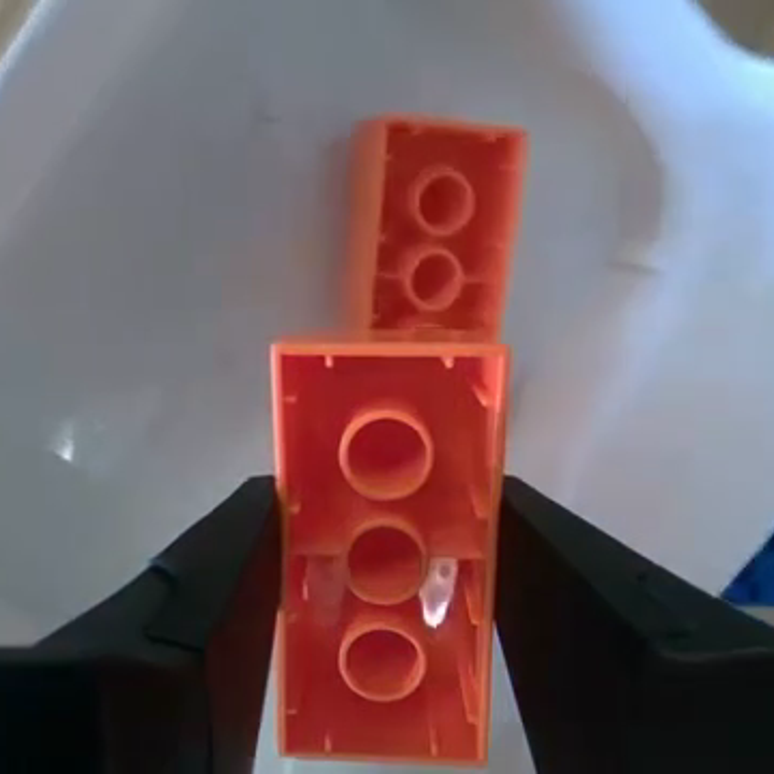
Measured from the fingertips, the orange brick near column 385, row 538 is 1 centimetre away.
